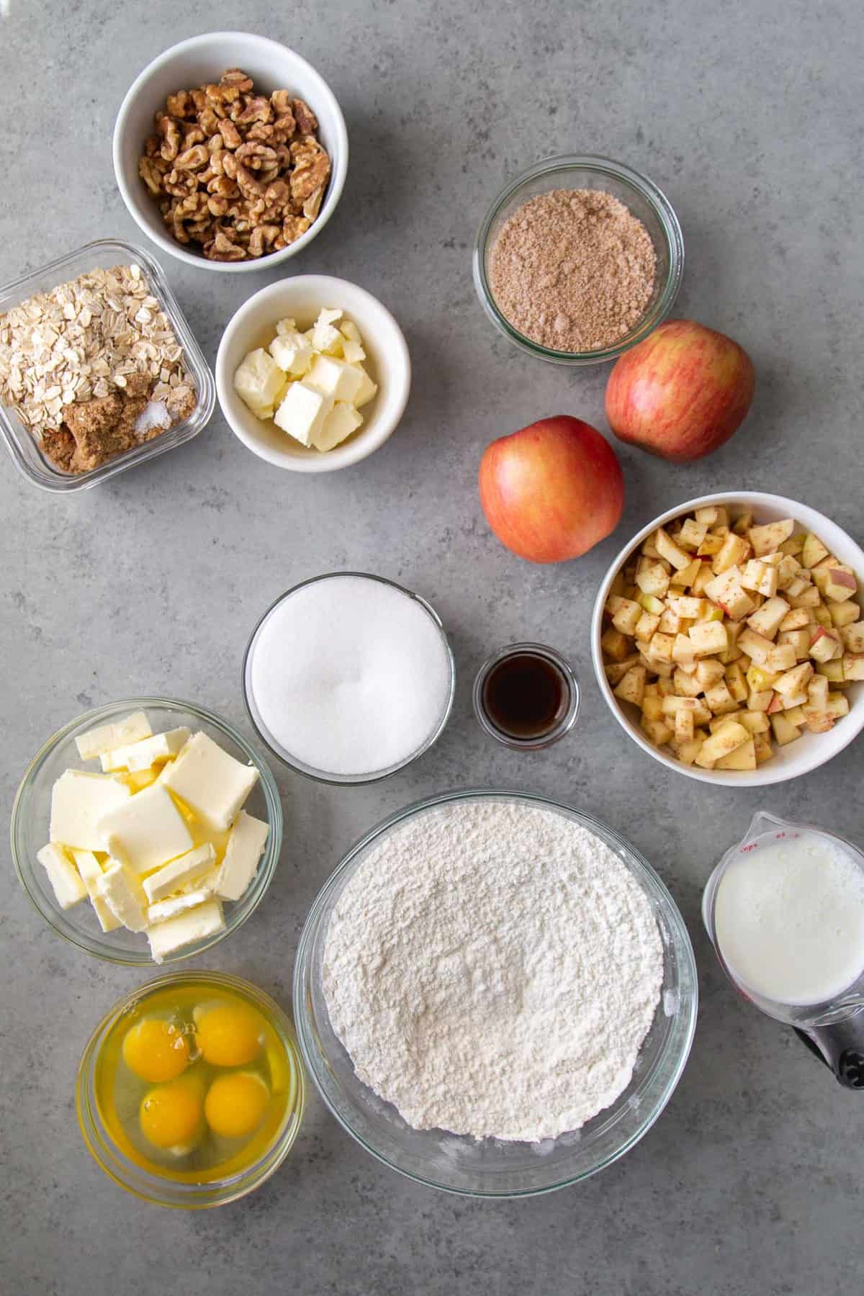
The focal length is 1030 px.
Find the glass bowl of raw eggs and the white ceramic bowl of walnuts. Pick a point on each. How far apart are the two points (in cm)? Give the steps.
Glass bowl of raw eggs: at (192, 1089), depth ≈ 58.1 cm
White ceramic bowl of walnuts: at (257, 153), depth ≈ 55.8 cm
Gap in the image plane ≈ 51.7 cm
Depth gap = 58.1 - 55.8 = 2.3 cm
Total distance = √(gap in the image plane² + depth gap²) = √(51.7² + 2.3²) = 51.8 cm
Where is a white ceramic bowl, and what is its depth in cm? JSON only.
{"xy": [197, 73], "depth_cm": 57.3}
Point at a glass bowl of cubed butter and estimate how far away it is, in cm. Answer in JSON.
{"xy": [147, 829], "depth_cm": 54.7}
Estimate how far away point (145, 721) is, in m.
0.578
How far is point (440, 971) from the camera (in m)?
0.559
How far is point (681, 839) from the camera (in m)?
0.603
